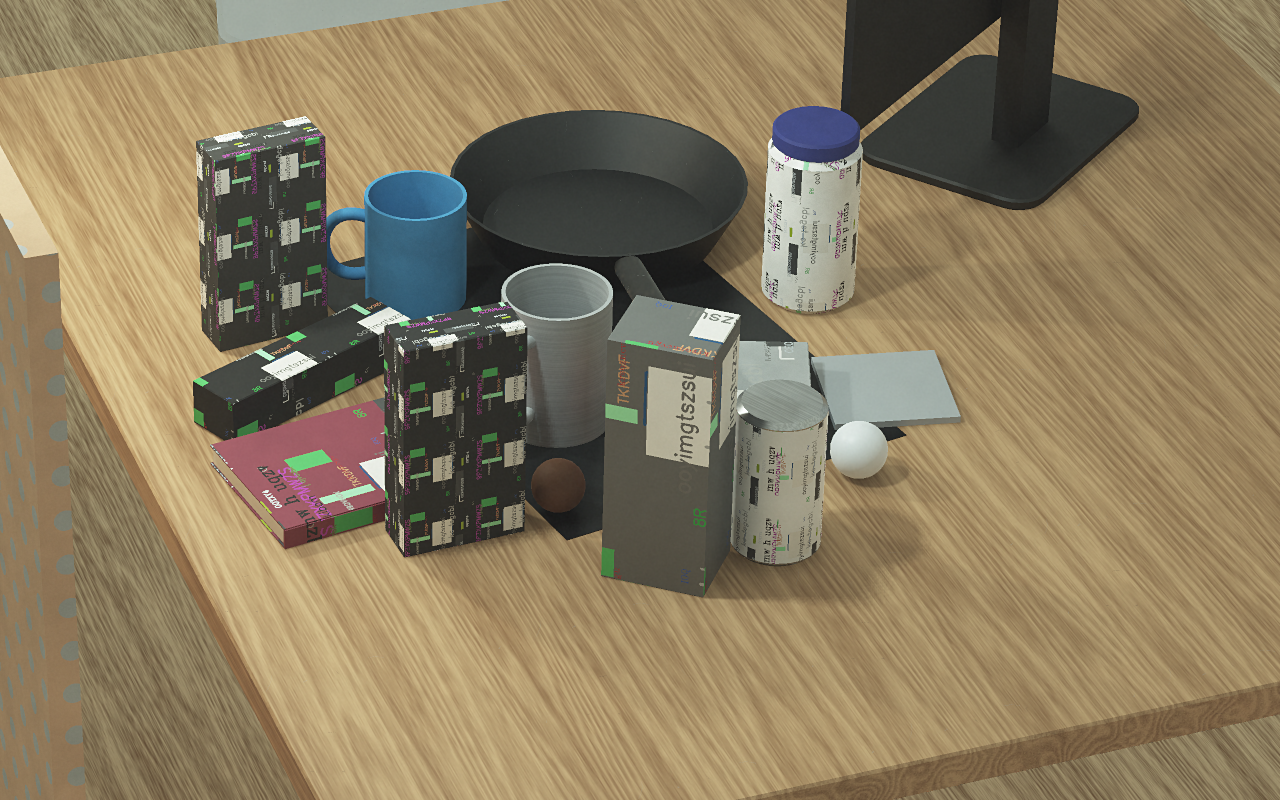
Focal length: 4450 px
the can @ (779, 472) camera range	3.15 meters
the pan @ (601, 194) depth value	3.64 meters
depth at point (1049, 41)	3.70 meters
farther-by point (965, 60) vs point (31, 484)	1.21 meters
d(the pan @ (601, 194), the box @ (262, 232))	0.36 meters
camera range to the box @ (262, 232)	3.39 meters
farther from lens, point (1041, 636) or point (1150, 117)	point (1150, 117)
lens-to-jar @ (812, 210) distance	3.44 meters
